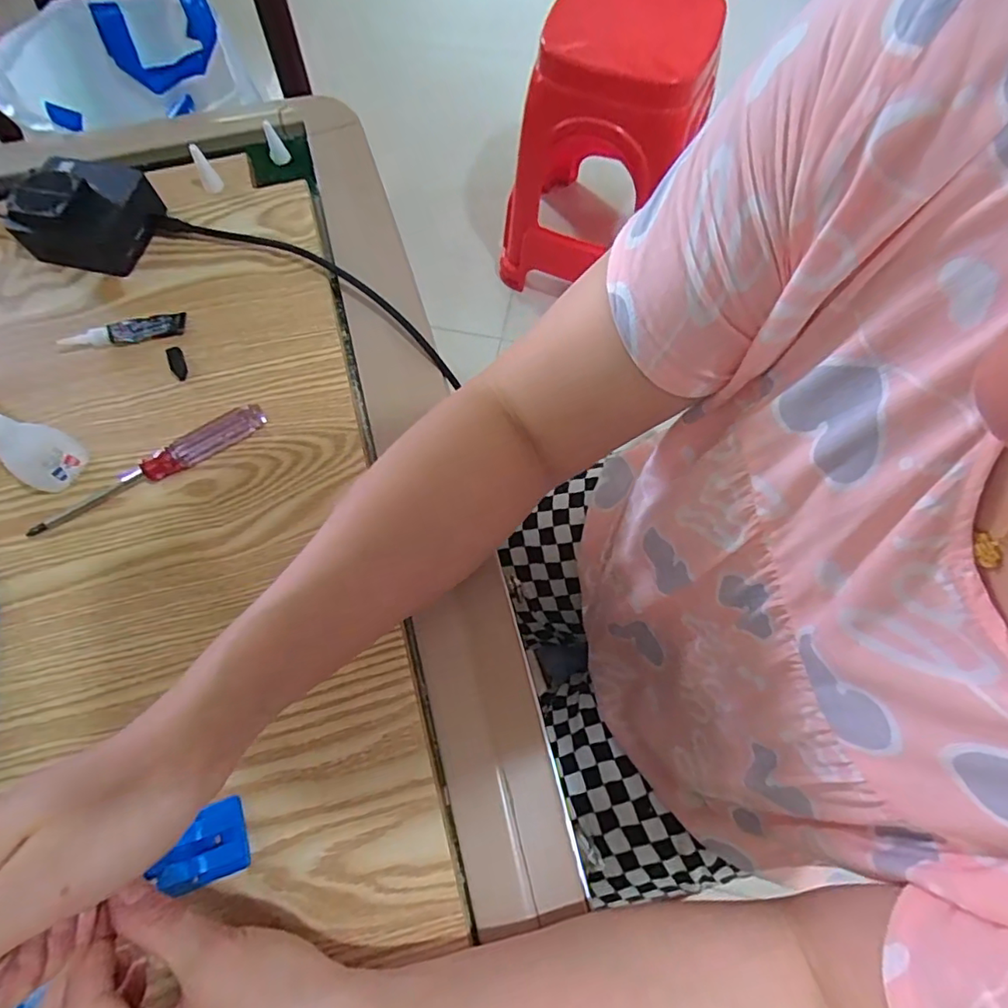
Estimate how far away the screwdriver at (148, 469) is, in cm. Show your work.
Edges: (26, 533), (265, 413)
Physical span across the line of sight ≈ 16.7 cm
Span in pixels = √((265 − 26)² + (533 − 413)²) = 267 px
Focal length ≈ 560 px
Depth = focal length × physical span / span in pixels = 560 × 16.7 / 267 = 35.0 cm
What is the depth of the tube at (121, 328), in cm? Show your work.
Edges: (57, 343), (186, 323)
Physical span across the line of sight ≈ 9.1 cm
Span in pixels = √((186 − 57)² + (343 − 323)²) = 131 px
Depth = focal length × physical span / span in pixels = 560 × 9.1 / 131 = 38.9 cm
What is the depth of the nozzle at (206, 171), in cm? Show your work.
Edges: (188, 147), (220, 192)
Physical span across the line of sight ≈ 4.3 cm
Span in pixels = √((220 − 188)² + (192 − 147)²) = 55 px
Depth = focal length × physical span / span in pixels = 560 × 4.3 / 55 = 43.8 cm
